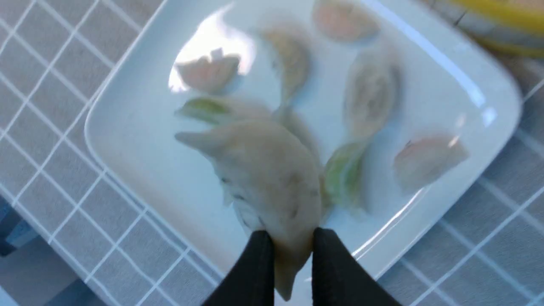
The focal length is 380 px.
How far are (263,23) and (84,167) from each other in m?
0.186

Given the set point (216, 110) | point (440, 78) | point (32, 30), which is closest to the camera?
point (440, 78)

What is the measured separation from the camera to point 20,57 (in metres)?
0.327

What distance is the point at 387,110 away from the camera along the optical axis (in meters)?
0.240

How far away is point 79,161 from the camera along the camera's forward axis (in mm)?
317

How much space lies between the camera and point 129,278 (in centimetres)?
31.3

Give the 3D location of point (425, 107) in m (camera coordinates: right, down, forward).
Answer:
(0.090, -0.032, 0.240)

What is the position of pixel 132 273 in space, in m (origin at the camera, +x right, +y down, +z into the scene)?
(-0.119, 0.091, 0.311)

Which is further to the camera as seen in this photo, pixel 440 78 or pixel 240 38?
pixel 240 38

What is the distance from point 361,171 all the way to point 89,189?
220 mm

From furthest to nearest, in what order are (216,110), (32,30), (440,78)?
1. (32,30)
2. (216,110)
3. (440,78)

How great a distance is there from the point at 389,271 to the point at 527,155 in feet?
0.373

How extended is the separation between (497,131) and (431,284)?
0.107 meters

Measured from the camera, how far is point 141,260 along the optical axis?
308 mm

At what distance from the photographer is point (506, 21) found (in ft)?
0.595

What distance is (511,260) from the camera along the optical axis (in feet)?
0.801

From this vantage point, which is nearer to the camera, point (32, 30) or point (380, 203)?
point (380, 203)

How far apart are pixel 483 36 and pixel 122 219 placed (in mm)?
282

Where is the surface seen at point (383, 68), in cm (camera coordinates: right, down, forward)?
(6.3, -5.6, 23.8)

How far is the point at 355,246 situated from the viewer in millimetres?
253

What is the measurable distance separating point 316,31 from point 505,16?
11.0cm

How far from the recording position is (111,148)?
0.287m
